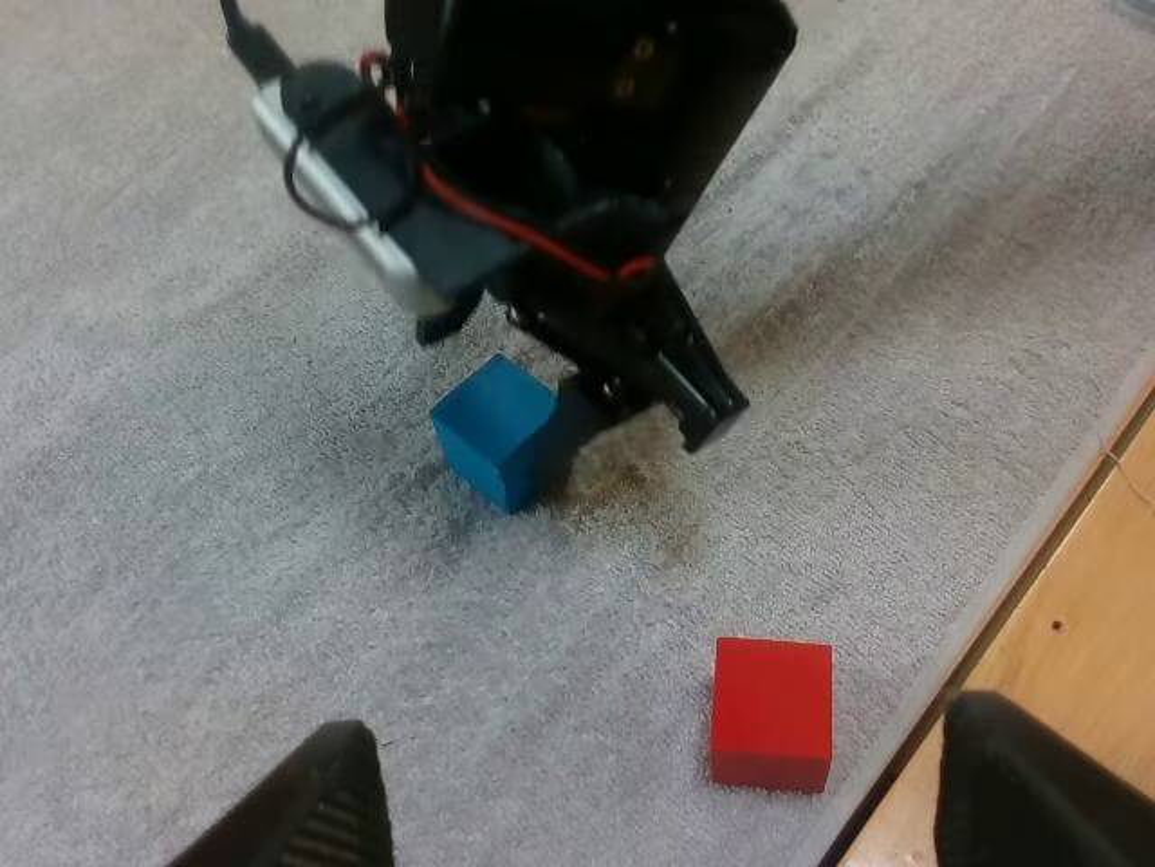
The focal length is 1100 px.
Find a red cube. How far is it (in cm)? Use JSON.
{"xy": [773, 710], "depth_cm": 33.4}
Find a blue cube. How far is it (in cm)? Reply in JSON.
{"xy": [497, 430], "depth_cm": 41.8}
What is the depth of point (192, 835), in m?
0.391
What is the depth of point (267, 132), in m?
0.303
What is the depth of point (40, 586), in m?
0.447
